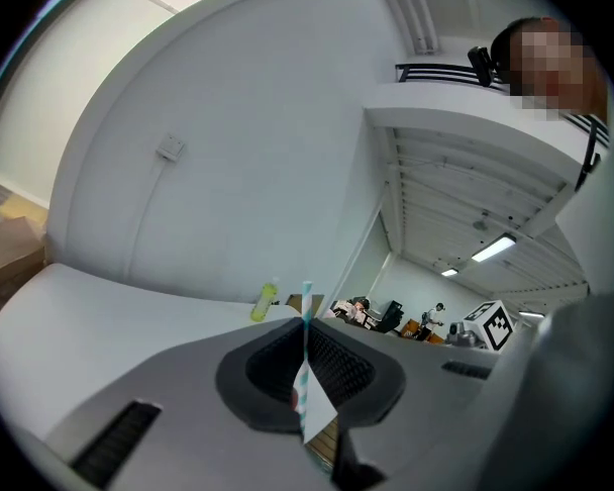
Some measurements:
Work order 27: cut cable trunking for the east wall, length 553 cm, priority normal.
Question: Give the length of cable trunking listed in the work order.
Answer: The trunking length listed is 553 cm.

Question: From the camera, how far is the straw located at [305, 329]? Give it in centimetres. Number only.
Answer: 9.8

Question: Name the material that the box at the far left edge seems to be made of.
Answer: Brown cardboard

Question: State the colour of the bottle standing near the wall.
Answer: The bottle is yellow-green.

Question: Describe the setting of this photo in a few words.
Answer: Indoors, in a white-walled room

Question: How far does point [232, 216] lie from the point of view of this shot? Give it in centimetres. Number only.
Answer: 60.6

